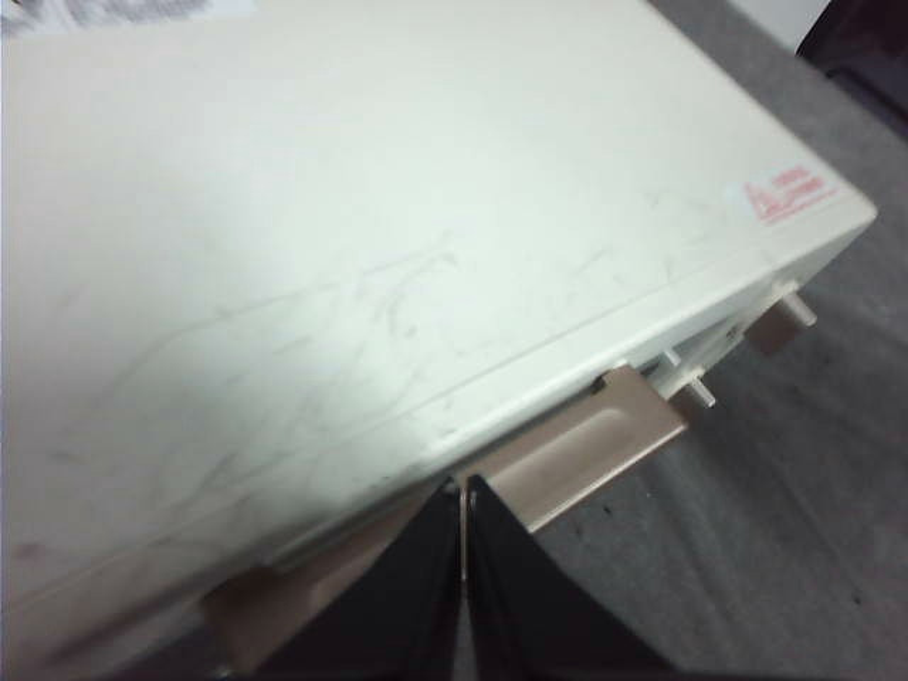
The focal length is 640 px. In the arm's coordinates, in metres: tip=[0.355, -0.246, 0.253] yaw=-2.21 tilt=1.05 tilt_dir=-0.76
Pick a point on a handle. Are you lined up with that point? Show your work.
Handle: pixel (596, 440)
Going straight down, the gripper lands at: (448, 506)
Gap right in the picture ~ 0.044 m
Gap up in the picture ~ 0.029 m
Picture right, in the arm's axes = (cos(yaw), sin(yaw)) = (cos(-2.21), sin(-2.21)) = (-0.597, -0.803)
Picture up, in the arm's axes = (-sin(yaw), cos(yaw)) = (0.803, -0.597)
Move = gap right * picture right + gap up * picture up = 0.044 * (-0.597, -0.803) + 0.029 * (0.803, -0.597) = (-0.003, -0.053) m
New position = tip + move = (0.355, -0.246) + (-0.003, -0.053) = (0.352, -0.299) m
Distance to move = sqrt((-0.003)**2 + (-0.053)**2) = 0.053 m
Lined up (within 0.02 m)? 0.053 >= 0.02, so no
